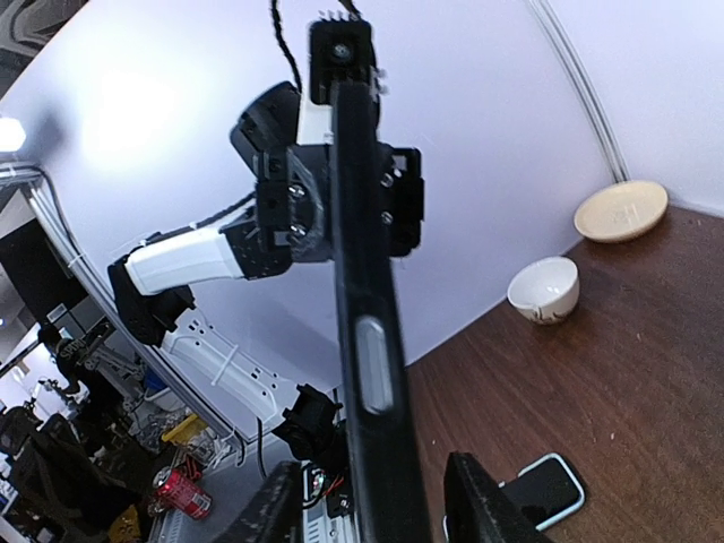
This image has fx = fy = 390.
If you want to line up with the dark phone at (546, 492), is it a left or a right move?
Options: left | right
right
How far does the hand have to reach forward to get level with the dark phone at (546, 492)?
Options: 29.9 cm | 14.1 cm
14.1 cm
